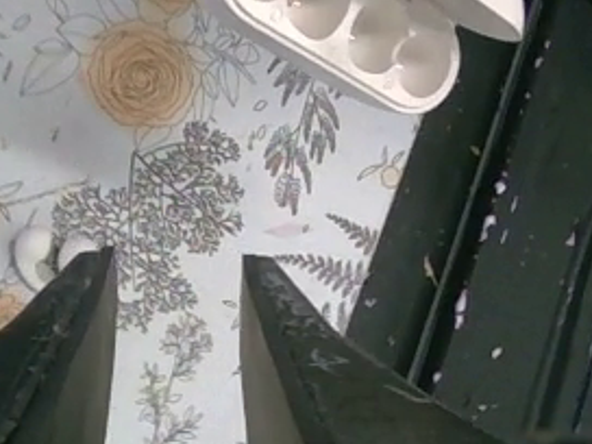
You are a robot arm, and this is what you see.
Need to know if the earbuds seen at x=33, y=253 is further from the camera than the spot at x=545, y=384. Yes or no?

No

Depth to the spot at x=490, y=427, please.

37.2 centimeters

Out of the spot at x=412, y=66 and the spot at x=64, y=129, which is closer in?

The spot at x=412, y=66

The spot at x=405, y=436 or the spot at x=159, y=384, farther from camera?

The spot at x=159, y=384

